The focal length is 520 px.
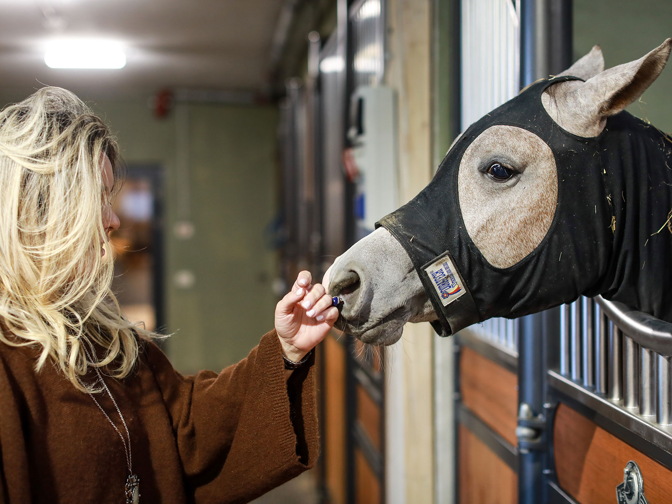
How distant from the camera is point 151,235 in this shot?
5589mm

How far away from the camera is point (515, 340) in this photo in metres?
1.22

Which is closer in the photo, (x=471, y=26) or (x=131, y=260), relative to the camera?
(x=471, y=26)

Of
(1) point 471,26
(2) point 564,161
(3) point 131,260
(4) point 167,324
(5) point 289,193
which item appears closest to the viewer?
(2) point 564,161

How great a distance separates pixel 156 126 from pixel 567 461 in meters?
5.33

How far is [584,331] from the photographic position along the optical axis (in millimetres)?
903

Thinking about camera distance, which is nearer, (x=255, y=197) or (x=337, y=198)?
(x=337, y=198)

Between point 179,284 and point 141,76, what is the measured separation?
2.09 metres

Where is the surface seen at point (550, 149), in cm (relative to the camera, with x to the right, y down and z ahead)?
(29, -14, 70)

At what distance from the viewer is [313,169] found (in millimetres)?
3239

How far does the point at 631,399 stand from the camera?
76cm

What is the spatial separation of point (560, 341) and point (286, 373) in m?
0.52

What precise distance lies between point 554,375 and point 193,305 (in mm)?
5049

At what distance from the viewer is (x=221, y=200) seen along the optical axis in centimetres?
561

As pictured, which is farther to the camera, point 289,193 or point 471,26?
point 289,193

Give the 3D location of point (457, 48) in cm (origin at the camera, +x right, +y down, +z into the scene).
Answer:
(33, -56, 143)

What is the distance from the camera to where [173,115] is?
547cm

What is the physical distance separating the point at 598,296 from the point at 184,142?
205 inches

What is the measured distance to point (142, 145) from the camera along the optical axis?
5.42m

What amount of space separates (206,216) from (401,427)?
440 cm

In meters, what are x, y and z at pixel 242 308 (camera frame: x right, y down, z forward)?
(-1.02, 0.61, 5.74)

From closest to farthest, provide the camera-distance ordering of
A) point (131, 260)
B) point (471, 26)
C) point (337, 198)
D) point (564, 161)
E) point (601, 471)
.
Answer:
point (564, 161) < point (601, 471) < point (471, 26) < point (337, 198) < point (131, 260)

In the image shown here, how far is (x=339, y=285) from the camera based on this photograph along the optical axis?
2.36ft
